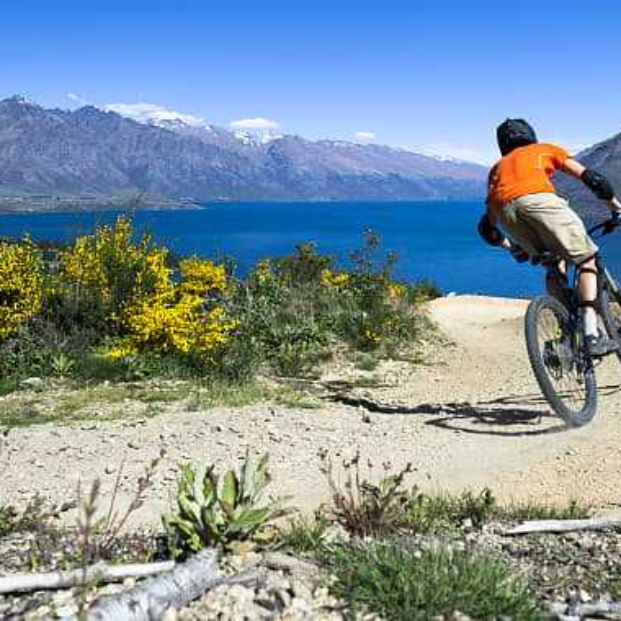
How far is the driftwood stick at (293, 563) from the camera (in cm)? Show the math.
Edge pixels: (261, 555), (319, 571)
Actual size ~ 28.8 cm
Size in pixels = sqrt((319 - 261)**2 + (571 - 555)**2) = 60 px
Focal length ~ 720 px
Distance = focal length * actual size / size in pixels = 720 * 28.8 / 60 = 345.6 cm
